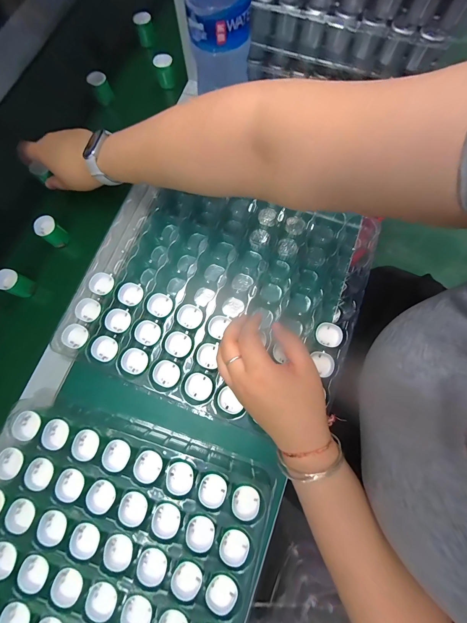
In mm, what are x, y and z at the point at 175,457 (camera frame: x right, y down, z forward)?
(-61, 153, 290)

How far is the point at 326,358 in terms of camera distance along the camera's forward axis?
0.32 meters

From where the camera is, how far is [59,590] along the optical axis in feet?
0.88

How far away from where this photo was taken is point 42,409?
30.9cm

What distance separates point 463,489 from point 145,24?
2.448 feet

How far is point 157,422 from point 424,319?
12.03 inches

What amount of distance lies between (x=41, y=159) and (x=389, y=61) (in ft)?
1.55

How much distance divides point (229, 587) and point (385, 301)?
0.49 m

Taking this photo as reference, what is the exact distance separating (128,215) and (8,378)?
1.20 m

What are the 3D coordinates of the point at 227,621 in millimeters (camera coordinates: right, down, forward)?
(-5, 285, 254)

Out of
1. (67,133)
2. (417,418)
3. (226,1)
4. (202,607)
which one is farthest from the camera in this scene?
(67,133)

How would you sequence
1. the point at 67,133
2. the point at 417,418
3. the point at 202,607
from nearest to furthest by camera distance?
the point at 417,418 → the point at 202,607 → the point at 67,133

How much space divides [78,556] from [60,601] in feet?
0.13

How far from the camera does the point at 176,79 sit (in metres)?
0.47

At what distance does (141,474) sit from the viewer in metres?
0.29

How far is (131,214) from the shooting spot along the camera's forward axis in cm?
36.8

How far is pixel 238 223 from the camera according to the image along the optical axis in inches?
15.55

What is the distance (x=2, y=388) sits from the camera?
3.716 ft

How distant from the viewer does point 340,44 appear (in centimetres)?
36.1

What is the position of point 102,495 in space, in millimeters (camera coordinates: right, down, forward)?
(-137, 193, 289)

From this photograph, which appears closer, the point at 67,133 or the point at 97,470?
the point at 97,470

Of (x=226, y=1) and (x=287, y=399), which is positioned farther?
(x=226, y=1)

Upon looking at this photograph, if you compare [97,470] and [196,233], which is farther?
[196,233]
